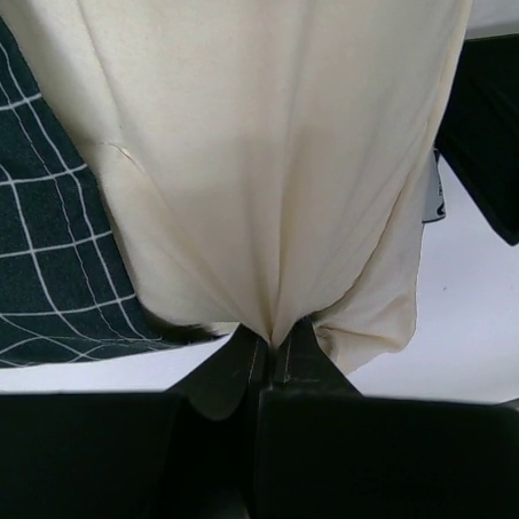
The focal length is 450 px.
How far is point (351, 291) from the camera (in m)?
0.144
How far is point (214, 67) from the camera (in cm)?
13.2
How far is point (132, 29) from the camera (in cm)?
12.8
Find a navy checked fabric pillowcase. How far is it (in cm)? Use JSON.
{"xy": [31, 288], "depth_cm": 17.1}
